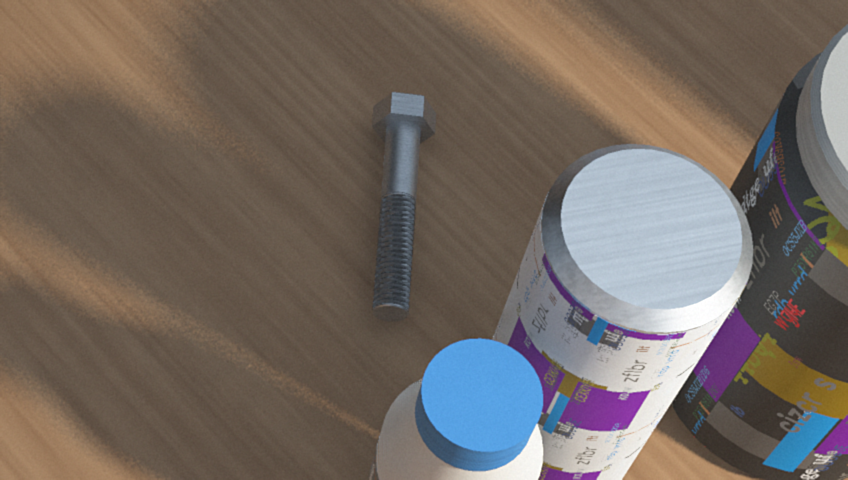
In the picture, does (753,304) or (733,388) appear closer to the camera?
(753,304)

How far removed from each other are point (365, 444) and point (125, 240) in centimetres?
10.3

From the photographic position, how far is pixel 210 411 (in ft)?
1.646

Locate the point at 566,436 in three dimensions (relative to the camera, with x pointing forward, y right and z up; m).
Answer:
(0.444, 0.039, -0.053)

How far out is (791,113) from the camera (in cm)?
42.3

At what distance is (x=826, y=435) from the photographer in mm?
475

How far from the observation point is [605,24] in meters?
0.596

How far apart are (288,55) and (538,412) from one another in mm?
218

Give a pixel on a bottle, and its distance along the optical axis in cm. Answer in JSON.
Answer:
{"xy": [465, 419], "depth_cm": 39.3}

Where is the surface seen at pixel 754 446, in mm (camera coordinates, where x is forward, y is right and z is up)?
(493, 100, -62)

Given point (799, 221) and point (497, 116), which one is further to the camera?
point (497, 116)

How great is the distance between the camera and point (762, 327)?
44.9 cm

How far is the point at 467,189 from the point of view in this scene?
1.816 feet

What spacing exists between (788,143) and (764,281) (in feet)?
0.134

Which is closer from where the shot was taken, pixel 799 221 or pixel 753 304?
pixel 799 221

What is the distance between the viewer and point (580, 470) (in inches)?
18.24

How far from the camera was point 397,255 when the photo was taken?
52.0cm

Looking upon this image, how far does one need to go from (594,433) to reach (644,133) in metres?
0.165
